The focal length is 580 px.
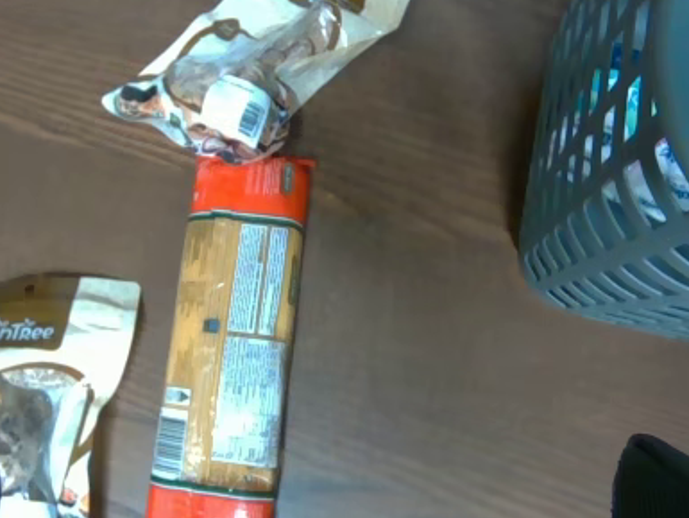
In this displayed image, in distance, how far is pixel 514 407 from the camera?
417mm

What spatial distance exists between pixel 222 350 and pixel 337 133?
19.0cm

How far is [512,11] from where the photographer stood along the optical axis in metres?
0.49

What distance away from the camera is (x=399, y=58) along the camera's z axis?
0.47 metres

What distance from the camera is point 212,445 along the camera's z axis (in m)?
0.36

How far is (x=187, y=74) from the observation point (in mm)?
428

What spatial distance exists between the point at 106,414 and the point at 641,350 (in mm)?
380

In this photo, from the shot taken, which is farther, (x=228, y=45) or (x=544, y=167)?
(x=228, y=45)

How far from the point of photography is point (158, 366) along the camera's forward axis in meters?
0.41

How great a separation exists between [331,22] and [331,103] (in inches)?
2.35

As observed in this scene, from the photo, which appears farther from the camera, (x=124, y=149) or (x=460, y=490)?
(x=124, y=149)

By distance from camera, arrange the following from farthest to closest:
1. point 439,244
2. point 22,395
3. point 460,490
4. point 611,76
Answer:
point 439,244, point 460,490, point 22,395, point 611,76

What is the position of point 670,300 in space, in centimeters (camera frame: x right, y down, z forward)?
(14.0, 1.8, 27.0)

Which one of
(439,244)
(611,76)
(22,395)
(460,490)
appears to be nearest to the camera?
(611,76)

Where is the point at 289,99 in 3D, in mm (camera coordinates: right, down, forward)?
(-43, -121, 441)

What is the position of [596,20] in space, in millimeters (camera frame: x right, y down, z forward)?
(125, -120, 310)

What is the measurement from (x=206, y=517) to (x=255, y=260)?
0.549 ft

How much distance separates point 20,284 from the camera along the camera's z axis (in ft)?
1.32

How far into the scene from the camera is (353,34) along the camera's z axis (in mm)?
431

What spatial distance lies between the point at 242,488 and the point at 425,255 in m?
0.21

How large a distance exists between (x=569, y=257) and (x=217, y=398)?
225mm

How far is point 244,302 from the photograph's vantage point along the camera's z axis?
0.38m

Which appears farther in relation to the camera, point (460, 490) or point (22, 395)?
point (460, 490)
